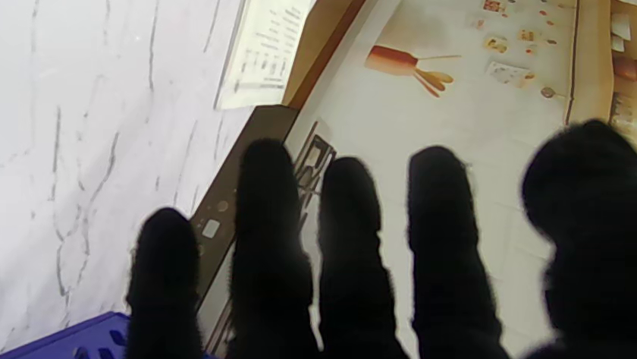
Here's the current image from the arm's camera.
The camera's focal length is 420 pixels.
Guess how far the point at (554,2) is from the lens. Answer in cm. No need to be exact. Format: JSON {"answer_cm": 73}
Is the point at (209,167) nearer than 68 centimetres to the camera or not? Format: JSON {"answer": true}
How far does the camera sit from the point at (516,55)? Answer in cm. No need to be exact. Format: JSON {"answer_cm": 68}
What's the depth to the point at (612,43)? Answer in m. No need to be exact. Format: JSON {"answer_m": 0.68}
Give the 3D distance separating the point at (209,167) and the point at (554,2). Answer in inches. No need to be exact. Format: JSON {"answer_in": 26}
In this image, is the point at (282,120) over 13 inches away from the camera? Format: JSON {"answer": true}
